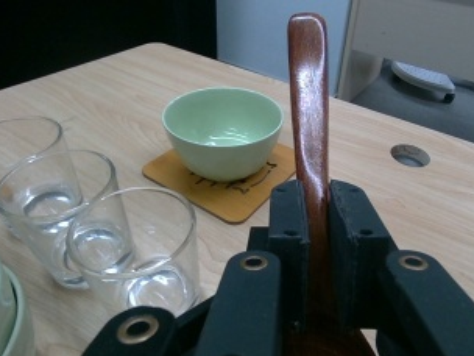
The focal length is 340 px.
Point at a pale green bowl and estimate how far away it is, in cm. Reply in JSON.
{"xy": [222, 121], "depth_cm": 39.8}
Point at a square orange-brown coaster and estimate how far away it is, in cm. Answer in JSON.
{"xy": [229, 199], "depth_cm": 34.3}
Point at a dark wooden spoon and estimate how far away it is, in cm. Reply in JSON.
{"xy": [325, 350], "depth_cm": 8.5}
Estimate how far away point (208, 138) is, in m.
0.394
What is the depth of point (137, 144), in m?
0.411
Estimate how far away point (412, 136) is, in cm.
46.6
